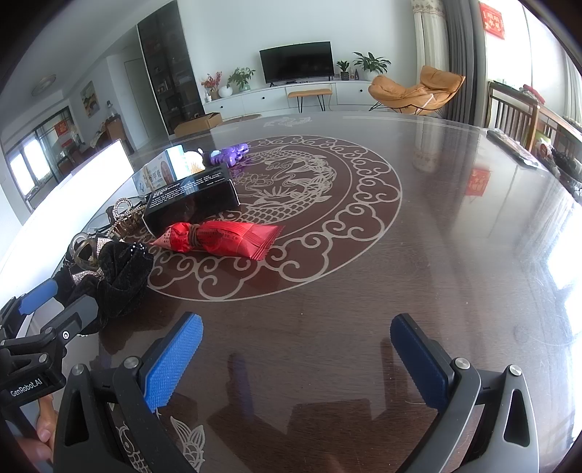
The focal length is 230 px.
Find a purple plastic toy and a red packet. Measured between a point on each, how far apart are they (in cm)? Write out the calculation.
Purple plastic toy: pixel (231, 155), depth: about 33.8 cm
Red packet: pixel (221, 238), depth: about 18.6 cm
Offset across the image: about 15.0 cm
Depth offset = 33.8 - 18.6 = 15.2 cm
Distance = sqrt(offset across the image^2 + depth offset^2) = sqrt(15.0^2 + 15.2^2) = 21.4 cm
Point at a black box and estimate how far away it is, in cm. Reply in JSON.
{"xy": [207, 193], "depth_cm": 23.9}
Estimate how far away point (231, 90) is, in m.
2.41
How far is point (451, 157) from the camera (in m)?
0.30
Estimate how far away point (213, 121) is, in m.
2.42
